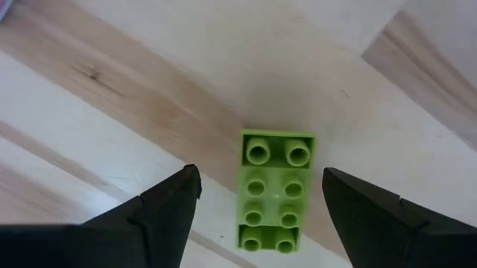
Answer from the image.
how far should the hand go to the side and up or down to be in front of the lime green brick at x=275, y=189 Right by 0.6 centimetres / down by 0.5 centimetres
